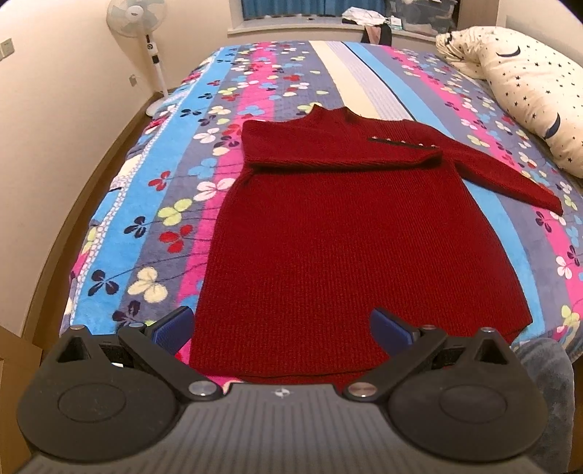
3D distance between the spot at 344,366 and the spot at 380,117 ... 66 centimeters
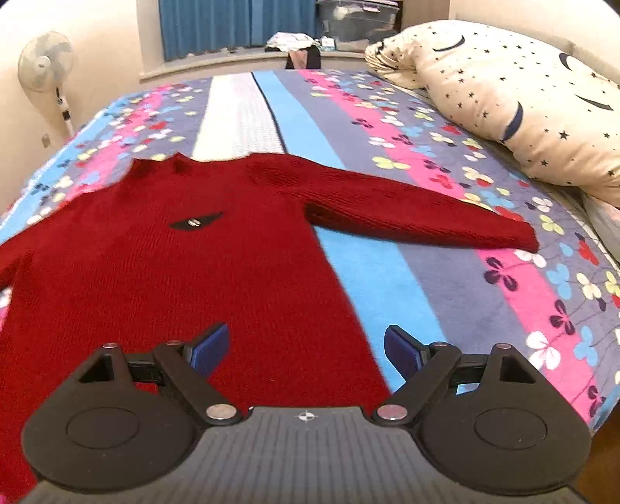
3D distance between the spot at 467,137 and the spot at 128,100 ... 146 centimeters
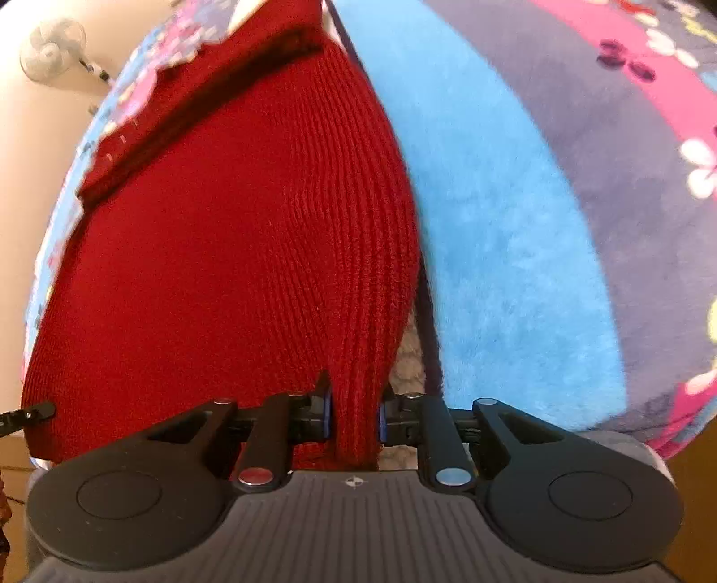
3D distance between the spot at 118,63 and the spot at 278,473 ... 249 centimeters
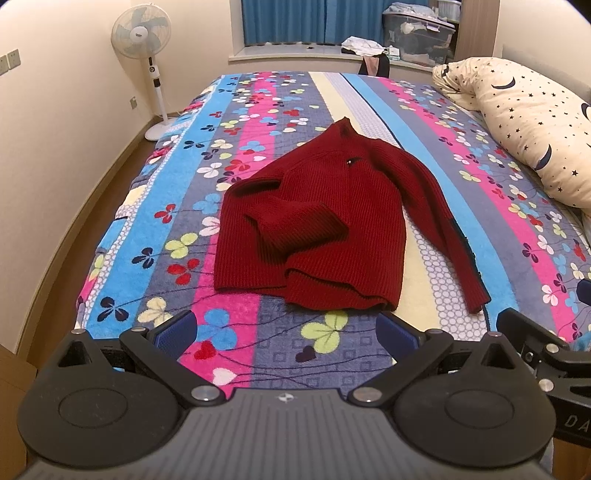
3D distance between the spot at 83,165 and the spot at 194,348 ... 153 centimeters
